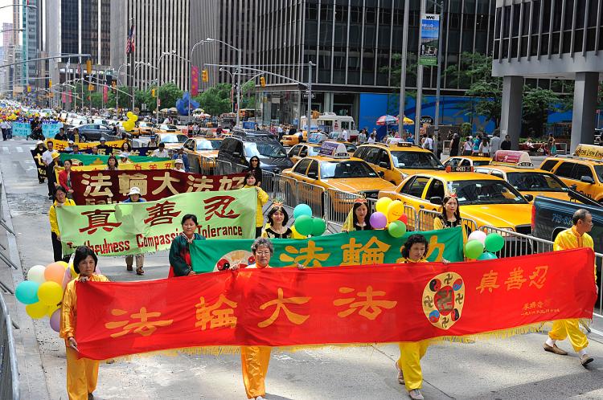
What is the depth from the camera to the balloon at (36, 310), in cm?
695.3
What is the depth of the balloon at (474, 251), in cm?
921.1
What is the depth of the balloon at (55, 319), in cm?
714.8
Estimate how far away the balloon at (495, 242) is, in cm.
937.5
